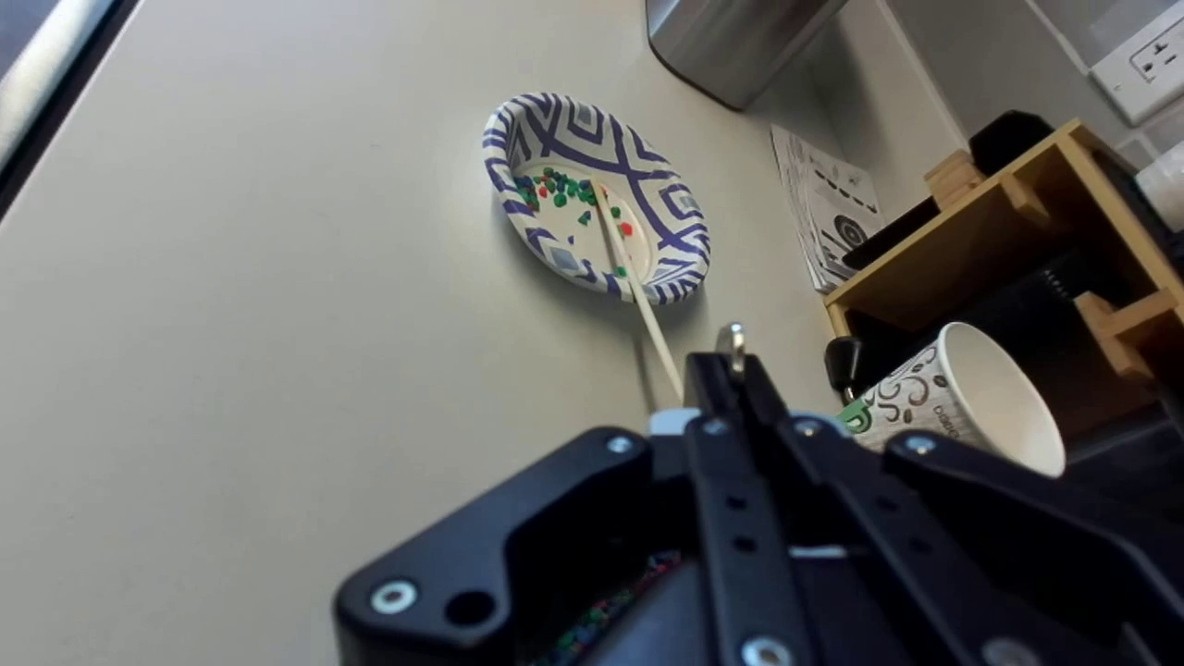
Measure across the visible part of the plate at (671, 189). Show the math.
Real size ≈ 14.5 cm
Opposite edges: (495, 111), (694, 292)
Size in the image = sqrt((694 - 495)^2 + (292 - 111)^2) = 269 px
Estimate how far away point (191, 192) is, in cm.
27.9
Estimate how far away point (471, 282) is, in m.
0.337
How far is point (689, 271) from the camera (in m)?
0.384
